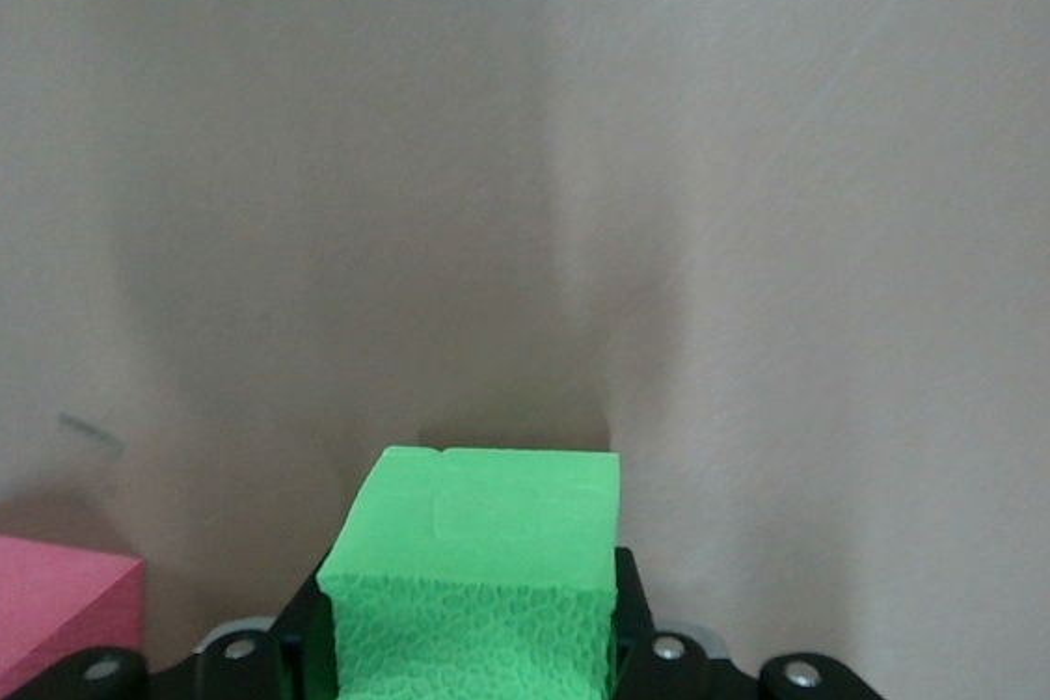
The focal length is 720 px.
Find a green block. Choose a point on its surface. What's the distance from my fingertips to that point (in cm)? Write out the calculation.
Where the fingertips would meet: at (478, 610), depth ~ 16.4 cm
Green block: at (470, 581), depth ~ 13.2 cm
Forward = object depth - fingertip depth = 13.2 - 16.4 = -3.2 cm
Right of the fingertips ~ 0.1 cm
Down from the fingertips ~ -1.8 cm
Total distance = sqrt(forward**2 + right**2 + down**2) = sqrt((-3.2)**2 + 0.1**2 + (-1.8)**2) = 3.7 cm
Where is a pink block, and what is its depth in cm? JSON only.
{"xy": [10, 604], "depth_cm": 17.8}
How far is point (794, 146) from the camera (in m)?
0.174
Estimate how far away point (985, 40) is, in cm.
16.7
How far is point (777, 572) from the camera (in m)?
0.192
